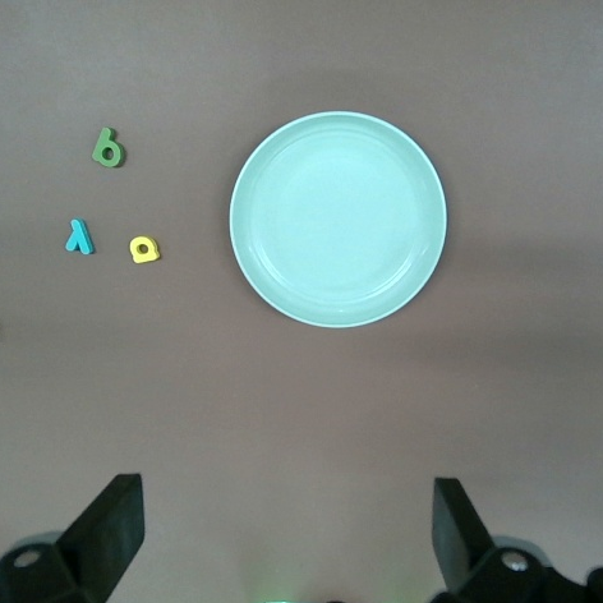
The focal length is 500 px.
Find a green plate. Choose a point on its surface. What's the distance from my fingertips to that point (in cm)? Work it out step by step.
Where the fingertips would meet: at (292, 488), depth: about 16.4 cm
Green plate: at (337, 217), depth: about 47.2 cm
Forward = object depth - fingertip depth = 47.2 - 16.4 = 30.8 cm
Right of the fingertips: about 2.3 cm
Down from the fingertips: about -14.6 cm
Total distance = sqrt(forward^2 + right^2 + down^2) = sqrt(30.8^2 + 2.3^2 + (-14.6)^2) = 34.2 cm
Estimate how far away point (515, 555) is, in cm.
10.4
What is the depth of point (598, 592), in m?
0.094
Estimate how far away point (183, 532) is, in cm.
60.3
